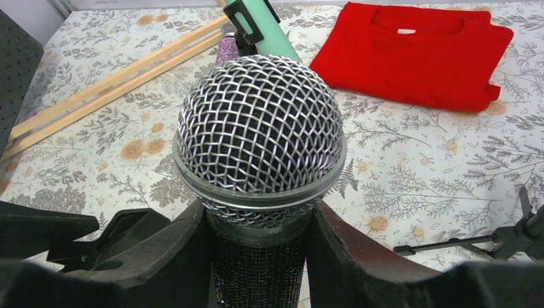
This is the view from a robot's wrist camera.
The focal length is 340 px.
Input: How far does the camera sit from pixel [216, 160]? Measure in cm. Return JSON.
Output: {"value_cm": 8.9}
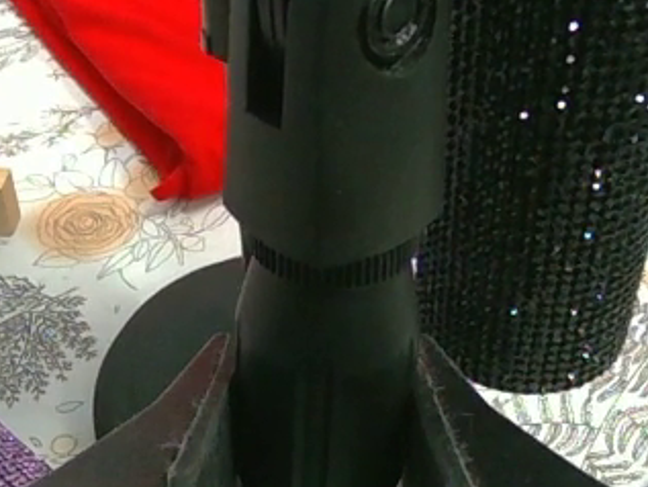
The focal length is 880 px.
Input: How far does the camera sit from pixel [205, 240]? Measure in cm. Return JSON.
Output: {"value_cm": 33.5}
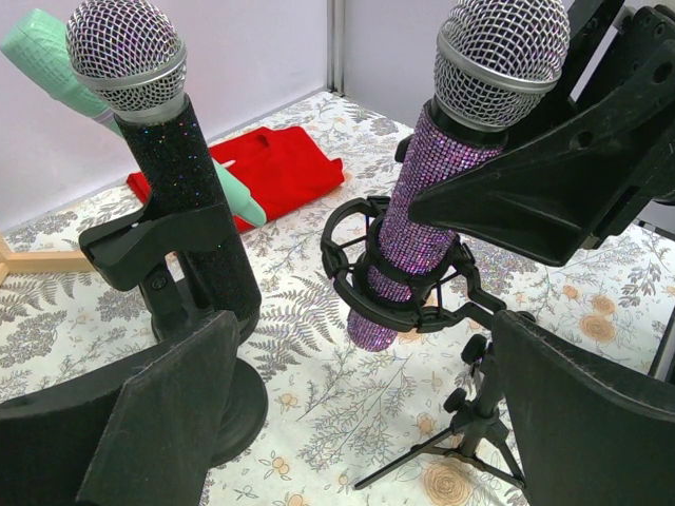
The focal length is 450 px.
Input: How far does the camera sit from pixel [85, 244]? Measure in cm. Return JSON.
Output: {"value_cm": 26.8}
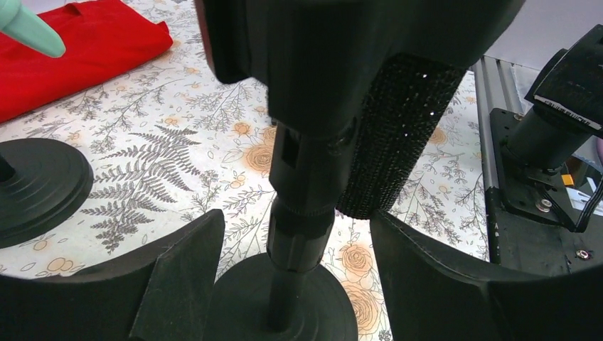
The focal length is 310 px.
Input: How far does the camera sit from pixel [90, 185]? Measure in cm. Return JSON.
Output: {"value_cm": 27.4}
